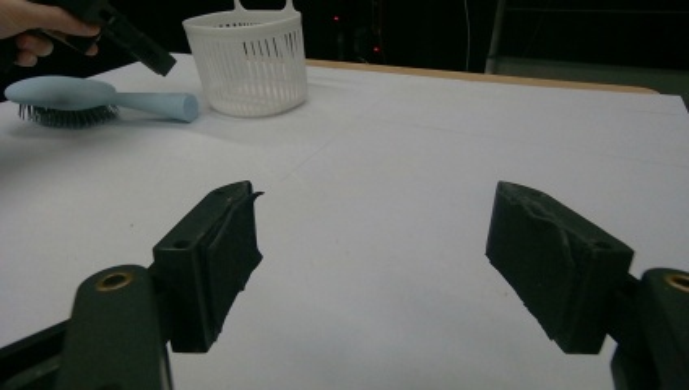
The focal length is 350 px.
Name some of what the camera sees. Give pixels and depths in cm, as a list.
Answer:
- hairbrush (98, 101): 39.0 cm

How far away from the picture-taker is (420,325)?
0.542 feet

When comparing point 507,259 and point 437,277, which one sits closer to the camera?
point 507,259

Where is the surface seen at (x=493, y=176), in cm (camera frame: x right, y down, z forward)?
(11.1, -1.4, 26.3)

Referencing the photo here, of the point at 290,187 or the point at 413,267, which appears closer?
the point at 413,267

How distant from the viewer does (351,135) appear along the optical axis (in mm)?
335

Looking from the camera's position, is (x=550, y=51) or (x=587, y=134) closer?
(x=587, y=134)

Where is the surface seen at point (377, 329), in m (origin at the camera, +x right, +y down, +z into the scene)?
(0.016, 0.063, 0.166)

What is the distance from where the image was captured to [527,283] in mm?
85

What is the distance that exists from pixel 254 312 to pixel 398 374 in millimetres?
76

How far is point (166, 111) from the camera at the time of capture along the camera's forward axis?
0.382 m

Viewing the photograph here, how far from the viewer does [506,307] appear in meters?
0.170

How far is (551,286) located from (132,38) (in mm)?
409

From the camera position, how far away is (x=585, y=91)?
385 millimetres

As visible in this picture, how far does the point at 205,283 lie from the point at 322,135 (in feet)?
0.919

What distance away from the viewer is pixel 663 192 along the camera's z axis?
0.769ft

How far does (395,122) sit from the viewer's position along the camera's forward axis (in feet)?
1.161

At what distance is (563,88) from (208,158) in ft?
1.288
